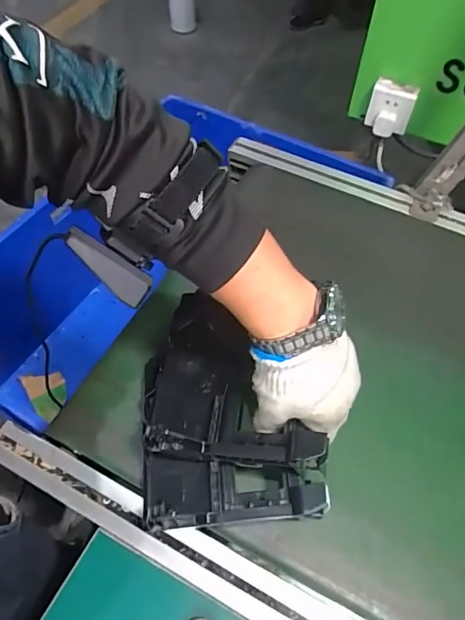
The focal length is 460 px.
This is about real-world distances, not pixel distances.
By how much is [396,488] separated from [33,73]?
48.3 centimetres

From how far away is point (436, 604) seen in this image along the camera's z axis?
41.9 centimetres

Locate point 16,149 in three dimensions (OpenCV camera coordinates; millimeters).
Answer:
(-109, -81, 232)

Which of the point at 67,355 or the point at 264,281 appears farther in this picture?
the point at 67,355

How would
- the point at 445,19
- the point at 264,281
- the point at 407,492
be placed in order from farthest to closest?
the point at 445,19
the point at 407,492
the point at 264,281

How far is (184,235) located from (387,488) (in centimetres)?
35.4

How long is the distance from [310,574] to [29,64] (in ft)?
1.487

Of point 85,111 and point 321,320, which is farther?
point 321,320

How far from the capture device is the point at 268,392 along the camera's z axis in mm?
374

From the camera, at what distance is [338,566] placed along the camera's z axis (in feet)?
1.430

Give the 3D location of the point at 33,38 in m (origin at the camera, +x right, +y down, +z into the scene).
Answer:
(-0.101, -0.137, 0.233)

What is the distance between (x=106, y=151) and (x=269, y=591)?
395mm

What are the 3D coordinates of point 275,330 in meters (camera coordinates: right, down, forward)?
(0.031, 0.015, 0.337)

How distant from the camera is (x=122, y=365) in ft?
1.795

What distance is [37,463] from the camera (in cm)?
48.1

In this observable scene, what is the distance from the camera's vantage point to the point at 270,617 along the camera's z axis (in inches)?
16.32

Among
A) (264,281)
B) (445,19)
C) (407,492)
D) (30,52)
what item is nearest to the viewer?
(30,52)

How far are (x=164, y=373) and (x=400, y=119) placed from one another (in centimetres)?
77.3

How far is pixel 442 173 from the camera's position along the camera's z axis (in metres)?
0.650

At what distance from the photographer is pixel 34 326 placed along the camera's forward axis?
112.4 cm

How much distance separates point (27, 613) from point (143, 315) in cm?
35.4

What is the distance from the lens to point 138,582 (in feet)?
1.508

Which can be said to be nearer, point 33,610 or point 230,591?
point 230,591
